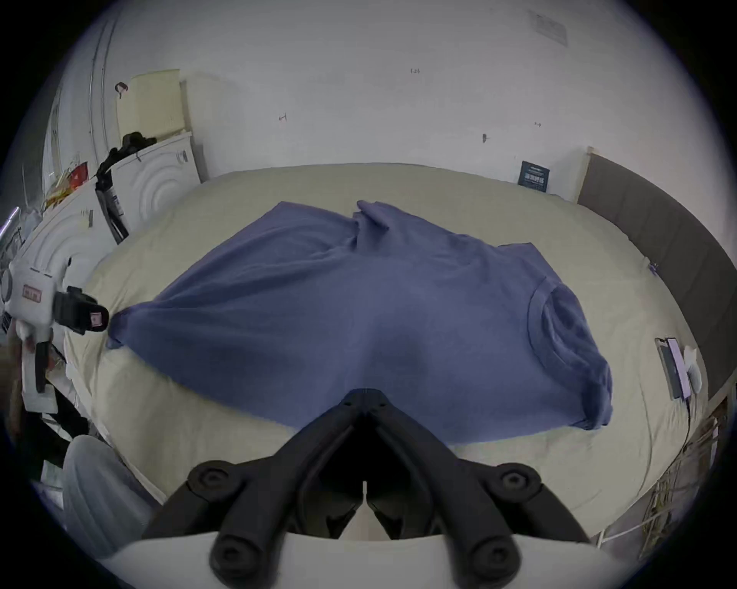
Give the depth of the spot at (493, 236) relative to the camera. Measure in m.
0.354 m
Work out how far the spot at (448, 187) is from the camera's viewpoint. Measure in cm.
58.3 cm
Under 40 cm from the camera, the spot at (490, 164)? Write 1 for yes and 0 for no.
0
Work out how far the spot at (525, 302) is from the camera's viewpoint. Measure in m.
0.229 m
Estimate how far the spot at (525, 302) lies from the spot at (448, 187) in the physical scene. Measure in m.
0.491 m
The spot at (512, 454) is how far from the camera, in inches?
5.0 in
